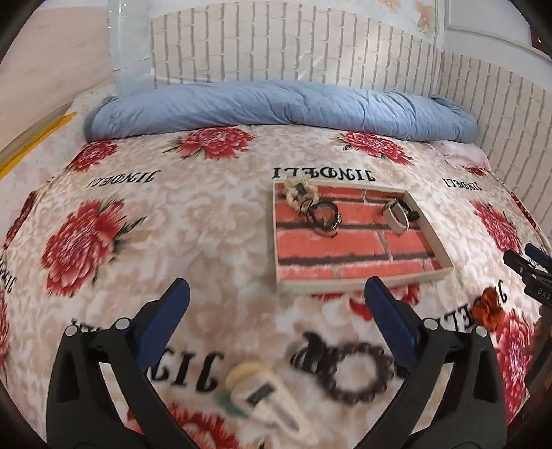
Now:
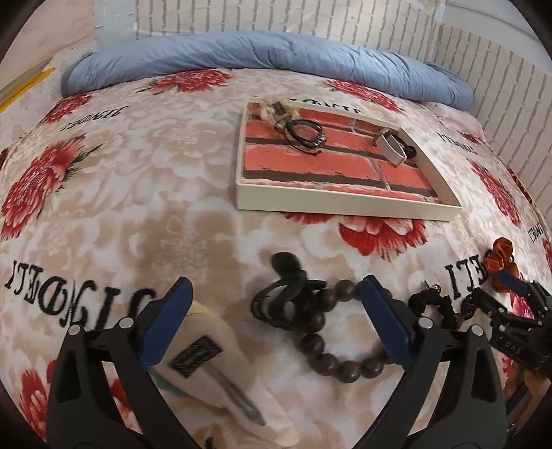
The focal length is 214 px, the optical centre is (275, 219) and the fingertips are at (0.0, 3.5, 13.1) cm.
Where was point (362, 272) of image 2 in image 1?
[364, 334]
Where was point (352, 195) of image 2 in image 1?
[359, 281]
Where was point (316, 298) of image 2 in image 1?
[331, 356]
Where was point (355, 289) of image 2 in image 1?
[358, 348]
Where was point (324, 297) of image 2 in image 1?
[336, 355]
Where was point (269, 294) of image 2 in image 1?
[302, 355]
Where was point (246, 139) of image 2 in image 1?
[276, 225]
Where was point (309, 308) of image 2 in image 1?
[327, 362]
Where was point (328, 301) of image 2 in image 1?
[338, 358]
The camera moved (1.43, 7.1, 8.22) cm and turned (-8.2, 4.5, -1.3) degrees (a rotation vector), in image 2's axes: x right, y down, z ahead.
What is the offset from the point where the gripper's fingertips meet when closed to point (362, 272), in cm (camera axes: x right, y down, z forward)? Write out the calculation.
Match in image 1: (364, 334)
Lens distortion: too large to triangulate
Estimated depth ~ 18.8 cm
Right of the camera ~ 8.3 cm
Down from the camera ~ 5.0 cm
Offset = (right, down, depth) - fingertips = (8.3, 5.0, 18.8) - (0.0, 3.5, 13.1) = (8.3, 1.5, 5.7) cm
Would the fingertips close on that exact spot? no
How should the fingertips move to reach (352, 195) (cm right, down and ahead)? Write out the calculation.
Match in image 1: (359, 281)
Lens distortion: too large to triangulate
Estimated depth ~ 20.1 cm
Right of the camera ~ 7.5 cm
Down from the camera ~ -2.4 cm
Offset = (right, down, depth) - fingertips = (7.5, -2.4, 20.1) - (0.0, 3.5, 13.1) = (7.5, -5.9, 7.0) cm
Would the fingertips close on that exact spot? no
